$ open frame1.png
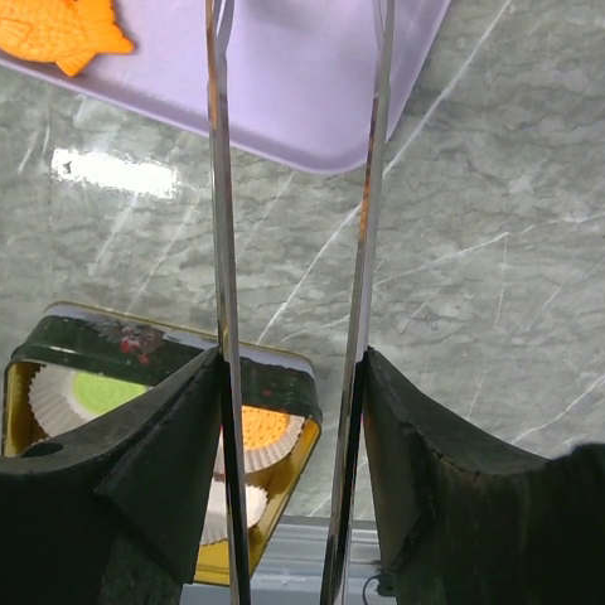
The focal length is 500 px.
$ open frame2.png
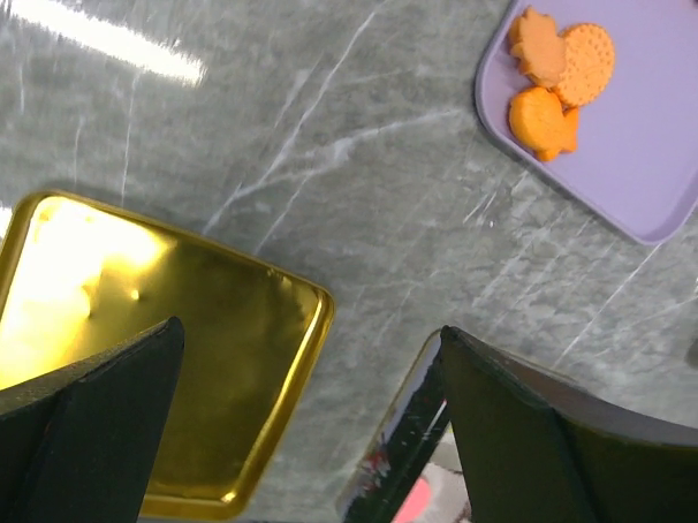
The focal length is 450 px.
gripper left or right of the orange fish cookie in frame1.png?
right

